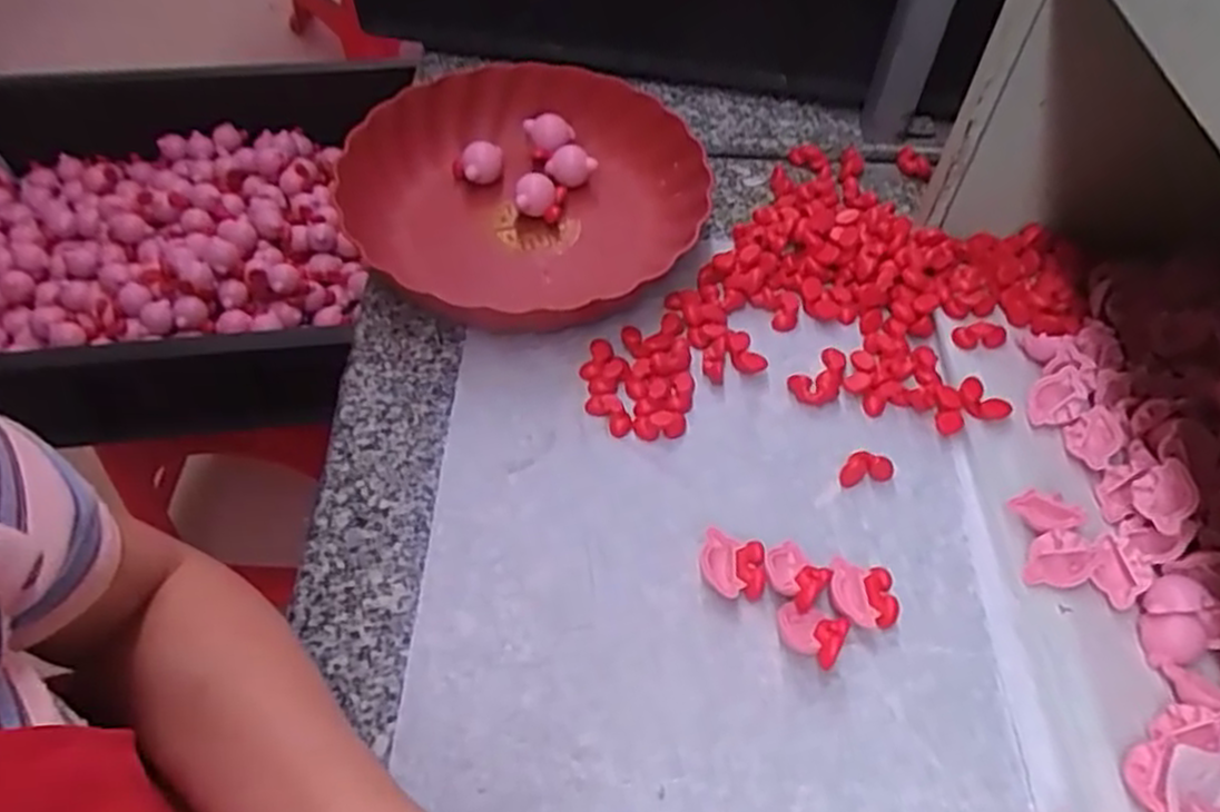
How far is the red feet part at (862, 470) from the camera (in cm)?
47.9
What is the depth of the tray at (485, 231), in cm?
56.9
